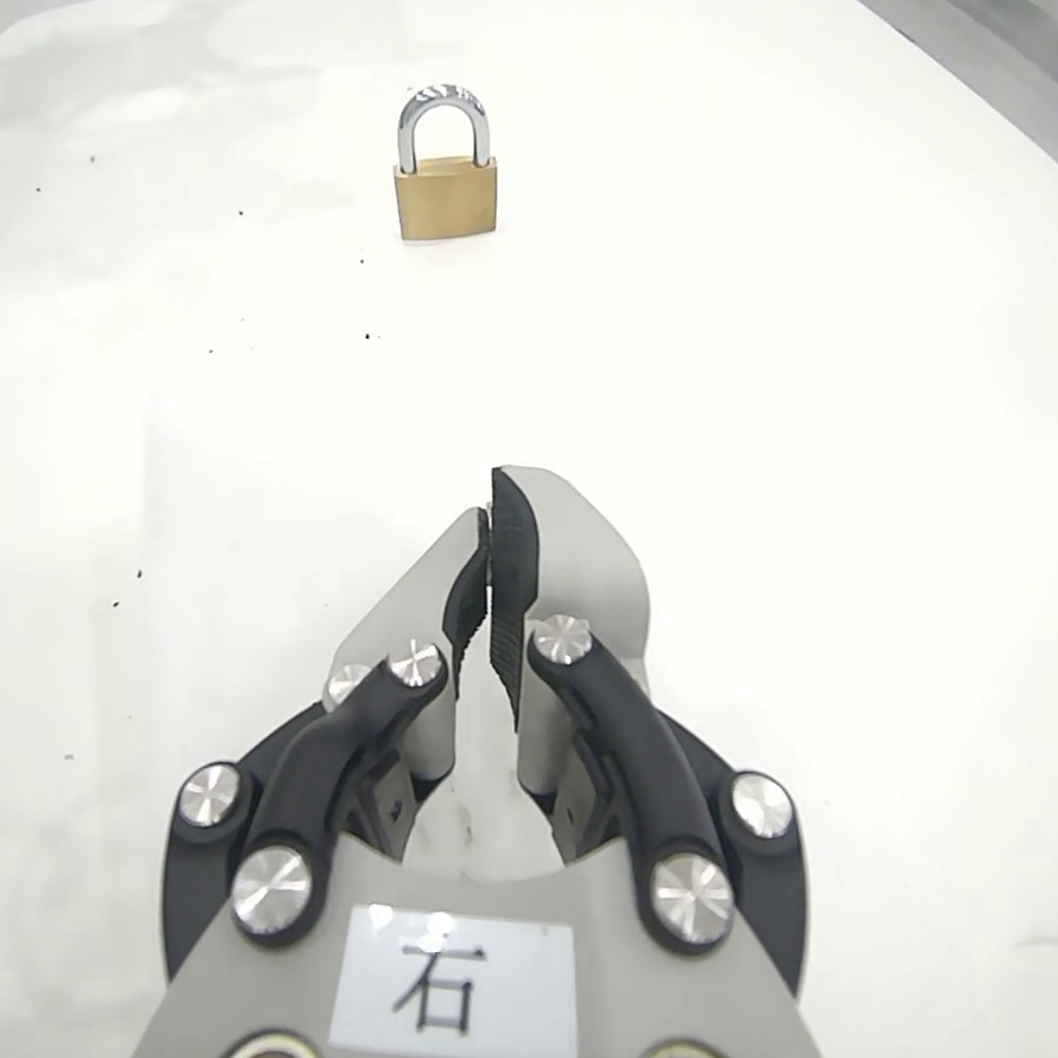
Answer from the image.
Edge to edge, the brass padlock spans 4.1 cm.
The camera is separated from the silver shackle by 21.5 cm.
